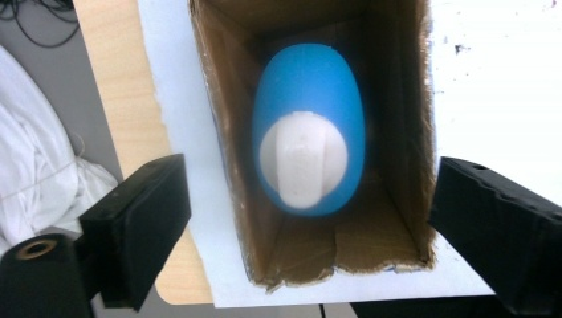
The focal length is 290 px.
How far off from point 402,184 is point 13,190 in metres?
1.428

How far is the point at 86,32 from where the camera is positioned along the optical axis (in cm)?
32.8

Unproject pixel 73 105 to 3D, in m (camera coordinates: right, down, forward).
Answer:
(-0.770, -0.200, 1.057)

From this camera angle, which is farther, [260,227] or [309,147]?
[260,227]

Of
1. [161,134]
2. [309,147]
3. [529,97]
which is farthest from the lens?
[161,134]

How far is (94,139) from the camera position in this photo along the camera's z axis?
1074 millimetres

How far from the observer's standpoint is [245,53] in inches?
7.49

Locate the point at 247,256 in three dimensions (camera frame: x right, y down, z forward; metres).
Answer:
(-0.018, 0.052, 0.155)

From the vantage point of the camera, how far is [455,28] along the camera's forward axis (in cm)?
25.6

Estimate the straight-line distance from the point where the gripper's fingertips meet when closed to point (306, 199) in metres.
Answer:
0.013

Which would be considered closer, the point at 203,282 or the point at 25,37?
the point at 203,282

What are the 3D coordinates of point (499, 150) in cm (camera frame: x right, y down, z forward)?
(20.8, -0.9, 27.3)

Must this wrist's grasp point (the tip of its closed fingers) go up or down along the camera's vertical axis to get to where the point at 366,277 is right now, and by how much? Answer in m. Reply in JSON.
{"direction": "down", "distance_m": 0.125}

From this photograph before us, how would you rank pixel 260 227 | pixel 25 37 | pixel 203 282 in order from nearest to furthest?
pixel 260 227, pixel 203 282, pixel 25 37

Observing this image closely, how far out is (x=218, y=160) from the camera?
0.324 metres

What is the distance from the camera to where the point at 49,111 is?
1064 mm

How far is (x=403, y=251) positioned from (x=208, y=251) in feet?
0.846

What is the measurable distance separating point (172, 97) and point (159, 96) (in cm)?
1.7

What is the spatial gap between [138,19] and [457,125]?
34.8 centimetres

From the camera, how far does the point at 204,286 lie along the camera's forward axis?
36.5 centimetres

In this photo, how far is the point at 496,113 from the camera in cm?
26.6

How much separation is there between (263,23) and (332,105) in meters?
0.112

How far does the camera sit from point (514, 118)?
265 millimetres

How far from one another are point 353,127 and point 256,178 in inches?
2.78

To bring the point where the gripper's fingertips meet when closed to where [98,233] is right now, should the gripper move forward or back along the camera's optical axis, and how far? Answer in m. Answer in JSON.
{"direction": "back", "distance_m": 0.051}

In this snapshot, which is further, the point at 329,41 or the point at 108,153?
the point at 108,153

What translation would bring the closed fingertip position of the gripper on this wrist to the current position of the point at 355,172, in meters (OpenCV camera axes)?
(0.023, -0.001, 0.014)
